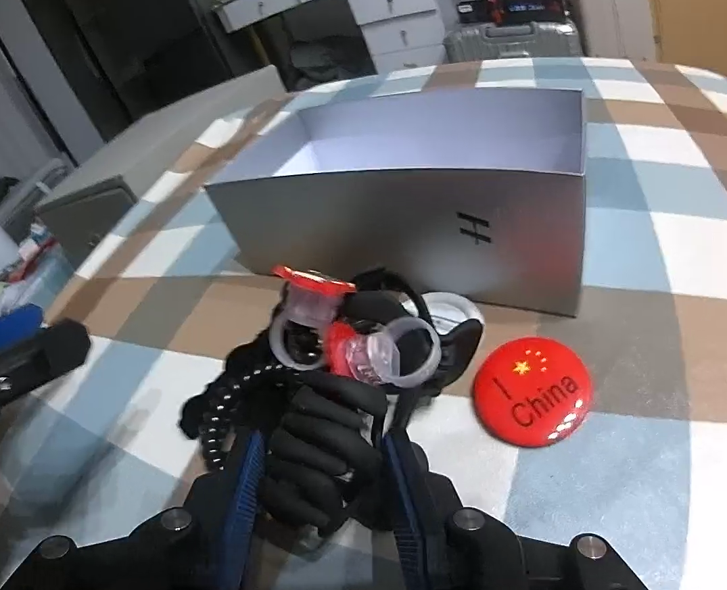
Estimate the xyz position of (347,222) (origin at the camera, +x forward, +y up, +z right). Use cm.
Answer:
(17.8, 3.1, -0.6)

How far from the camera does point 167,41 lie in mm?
1662

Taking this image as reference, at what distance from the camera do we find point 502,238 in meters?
0.146

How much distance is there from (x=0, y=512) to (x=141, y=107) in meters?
2.550

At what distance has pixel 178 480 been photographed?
0.495ft

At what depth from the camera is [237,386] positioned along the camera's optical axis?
0.506 feet

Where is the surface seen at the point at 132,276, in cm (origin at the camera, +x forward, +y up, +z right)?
(30.3, 1.8, -18.7)

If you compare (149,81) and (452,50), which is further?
(149,81)

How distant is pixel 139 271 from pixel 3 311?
676mm

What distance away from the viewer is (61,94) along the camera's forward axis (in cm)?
208.6

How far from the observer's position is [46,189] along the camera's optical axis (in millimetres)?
1322

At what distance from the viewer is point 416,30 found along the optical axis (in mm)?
1413

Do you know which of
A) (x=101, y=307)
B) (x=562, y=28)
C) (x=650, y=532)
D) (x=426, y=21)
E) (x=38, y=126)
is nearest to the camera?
(x=650, y=532)

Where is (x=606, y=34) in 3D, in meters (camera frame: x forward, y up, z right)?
(1.095, 0.952, 0.891)

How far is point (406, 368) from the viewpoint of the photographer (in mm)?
122

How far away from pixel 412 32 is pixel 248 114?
1.243 metres

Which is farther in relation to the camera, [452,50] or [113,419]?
[452,50]

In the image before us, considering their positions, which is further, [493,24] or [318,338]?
[493,24]

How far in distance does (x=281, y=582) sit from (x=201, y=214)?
308mm

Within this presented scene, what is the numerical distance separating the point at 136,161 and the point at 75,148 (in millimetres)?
2893

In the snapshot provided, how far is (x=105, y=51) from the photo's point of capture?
1.797 meters

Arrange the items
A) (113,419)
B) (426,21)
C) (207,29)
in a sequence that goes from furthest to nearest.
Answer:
(207,29), (426,21), (113,419)

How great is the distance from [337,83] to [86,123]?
106.45 inches
